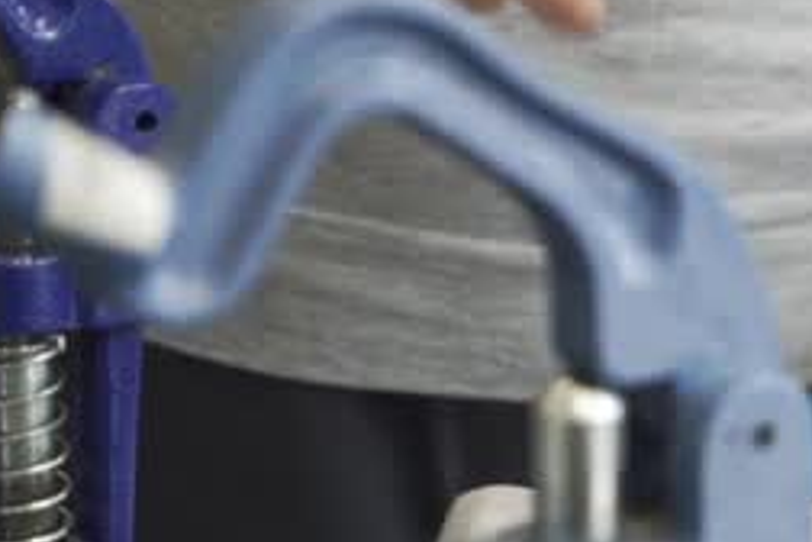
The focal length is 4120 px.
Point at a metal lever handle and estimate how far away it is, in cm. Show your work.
Location: (443, 88)
Endpoints: (11, 120), (745, 250)
Span in pixels = √((745 − 11)² + (250 − 120)²) = 745 px
True span ≈ 14.4 cm
Distance = focal length × true span / span in pixels = 4120 × 14.4 / 745 = 79.6 cm
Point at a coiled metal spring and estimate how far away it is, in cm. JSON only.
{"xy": [20, 450], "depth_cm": 109.6}
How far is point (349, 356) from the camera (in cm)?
135.9
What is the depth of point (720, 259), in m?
0.836
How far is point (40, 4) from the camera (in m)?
1.105
